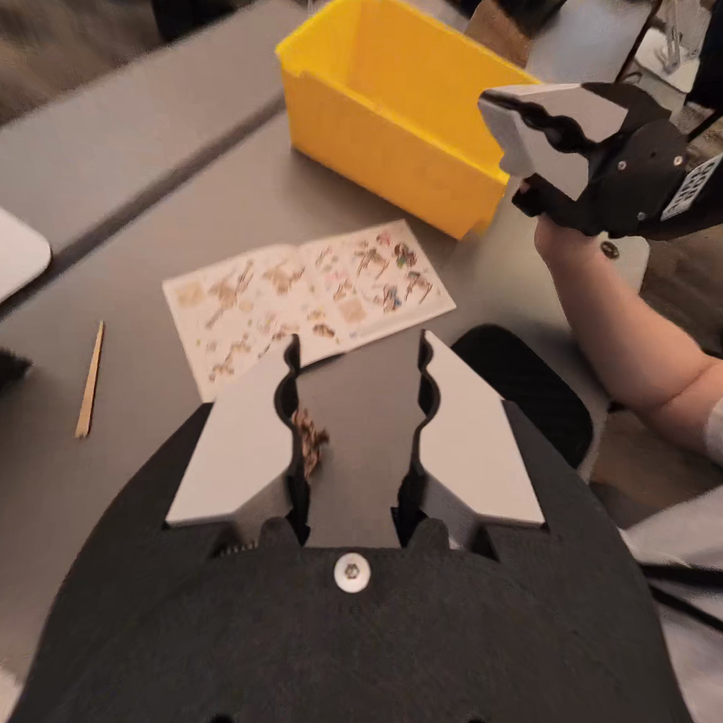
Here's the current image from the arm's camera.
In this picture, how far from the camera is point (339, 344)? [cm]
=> 33.1 centimeters
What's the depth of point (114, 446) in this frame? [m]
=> 0.261 meters
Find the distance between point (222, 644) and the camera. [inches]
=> 1.7 inches
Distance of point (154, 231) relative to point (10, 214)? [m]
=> 0.131 meters
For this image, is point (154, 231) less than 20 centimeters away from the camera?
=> no
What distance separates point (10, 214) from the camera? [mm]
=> 306 millimeters
